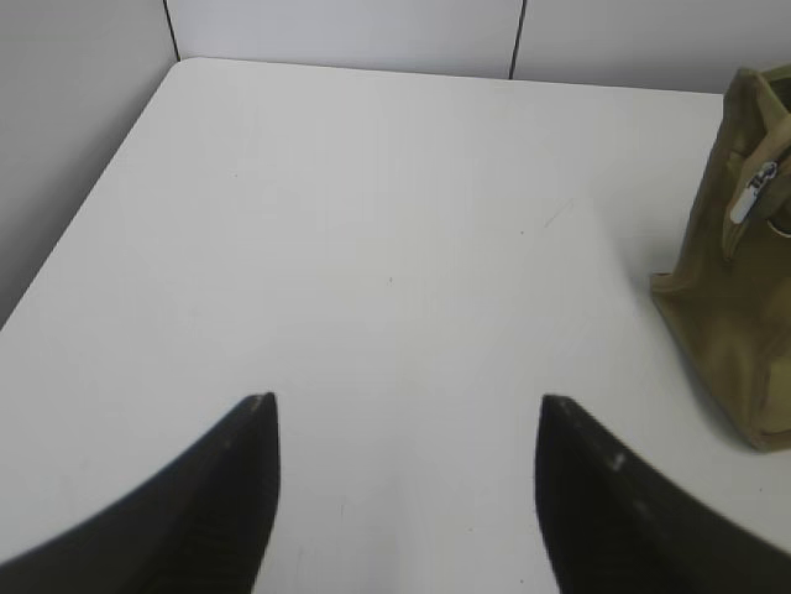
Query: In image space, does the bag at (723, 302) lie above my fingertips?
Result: yes
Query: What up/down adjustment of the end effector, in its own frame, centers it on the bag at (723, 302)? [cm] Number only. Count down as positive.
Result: 8.8
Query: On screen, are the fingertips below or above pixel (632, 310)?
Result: below
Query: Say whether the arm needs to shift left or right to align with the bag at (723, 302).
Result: right
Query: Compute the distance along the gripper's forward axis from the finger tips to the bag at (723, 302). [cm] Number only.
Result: 28.1
